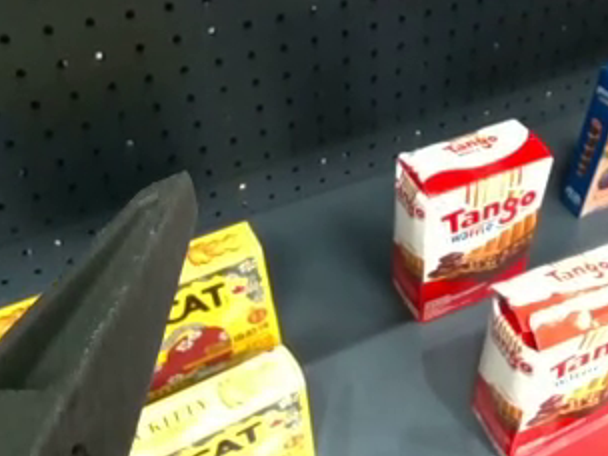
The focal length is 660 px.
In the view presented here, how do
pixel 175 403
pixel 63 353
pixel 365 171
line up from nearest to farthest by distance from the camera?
pixel 63 353
pixel 175 403
pixel 365 171

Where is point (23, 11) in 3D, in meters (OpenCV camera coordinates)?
(-0.163, -0.128, 0.405)

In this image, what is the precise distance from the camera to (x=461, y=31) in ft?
1.69

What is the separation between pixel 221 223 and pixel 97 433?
485mm

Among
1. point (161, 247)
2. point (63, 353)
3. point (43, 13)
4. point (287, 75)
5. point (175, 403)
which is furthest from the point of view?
point (287, 75)

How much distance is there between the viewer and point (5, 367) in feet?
0.28

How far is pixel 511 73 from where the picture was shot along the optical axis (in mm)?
566

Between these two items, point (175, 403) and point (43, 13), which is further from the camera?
point (43, 13)

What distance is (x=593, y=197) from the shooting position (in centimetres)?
52.0

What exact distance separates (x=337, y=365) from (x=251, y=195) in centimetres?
16.8

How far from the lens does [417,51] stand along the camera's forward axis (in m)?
0.51

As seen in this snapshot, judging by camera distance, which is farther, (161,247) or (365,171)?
(365,171)

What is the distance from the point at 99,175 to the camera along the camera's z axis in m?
0.50

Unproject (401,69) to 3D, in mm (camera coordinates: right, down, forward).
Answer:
(79, -130, 522)

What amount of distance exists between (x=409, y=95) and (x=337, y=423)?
0.27m

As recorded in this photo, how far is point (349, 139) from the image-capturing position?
0.55 meters

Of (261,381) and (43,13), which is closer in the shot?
(261,381)

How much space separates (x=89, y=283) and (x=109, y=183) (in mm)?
425

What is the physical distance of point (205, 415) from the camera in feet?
1.12

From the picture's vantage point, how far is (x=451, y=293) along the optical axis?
0.47m

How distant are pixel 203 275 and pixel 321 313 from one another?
0.414ft

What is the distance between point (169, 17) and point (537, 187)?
0.27 meters

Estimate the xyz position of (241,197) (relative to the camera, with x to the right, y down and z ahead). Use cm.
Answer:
(-5.1, -2.6, 55.7)
